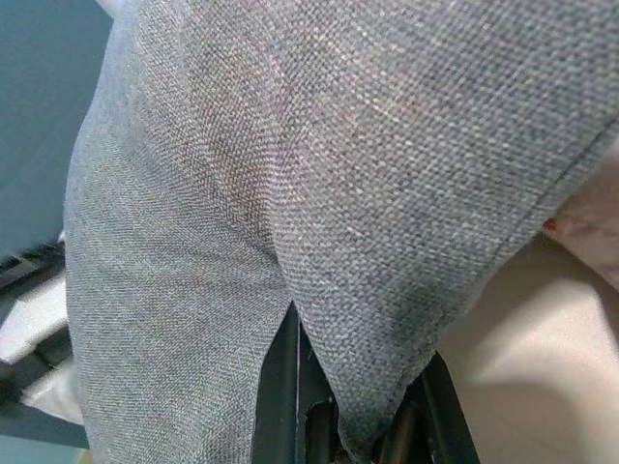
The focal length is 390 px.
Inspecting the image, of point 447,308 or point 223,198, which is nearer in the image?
point 447,308

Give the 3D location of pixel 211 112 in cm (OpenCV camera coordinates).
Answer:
(-2.1, -2.5, 8.5)

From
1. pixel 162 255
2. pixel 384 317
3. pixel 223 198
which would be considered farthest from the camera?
pixel 162 255

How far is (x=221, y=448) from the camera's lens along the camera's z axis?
0.325ft

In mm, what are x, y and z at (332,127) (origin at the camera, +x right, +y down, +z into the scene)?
(4, -16, 62)

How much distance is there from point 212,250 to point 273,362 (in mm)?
49

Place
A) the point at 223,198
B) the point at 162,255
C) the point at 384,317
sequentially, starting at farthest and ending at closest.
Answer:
the point at 162,255 > the point at 223,198 > the point at 384,317

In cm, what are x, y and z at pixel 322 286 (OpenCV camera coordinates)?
(0.2, 1.0, 6.2)

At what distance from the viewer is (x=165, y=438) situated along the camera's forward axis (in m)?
0.111

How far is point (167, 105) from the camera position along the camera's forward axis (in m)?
0.096

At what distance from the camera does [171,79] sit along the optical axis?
3.63 inches

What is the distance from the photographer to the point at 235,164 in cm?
8.6

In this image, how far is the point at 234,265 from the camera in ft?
0.355

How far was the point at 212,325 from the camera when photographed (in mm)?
111

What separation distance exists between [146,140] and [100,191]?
1.44 inches

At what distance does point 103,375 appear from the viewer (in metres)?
0.127

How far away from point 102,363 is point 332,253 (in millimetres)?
106

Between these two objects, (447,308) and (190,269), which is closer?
(447,308)

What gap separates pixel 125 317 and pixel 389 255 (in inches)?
3.90

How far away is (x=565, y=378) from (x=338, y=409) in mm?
100

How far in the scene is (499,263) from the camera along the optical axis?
2.30 inches

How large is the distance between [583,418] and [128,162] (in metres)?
0.161

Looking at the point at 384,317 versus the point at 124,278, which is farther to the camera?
the point at 124,278
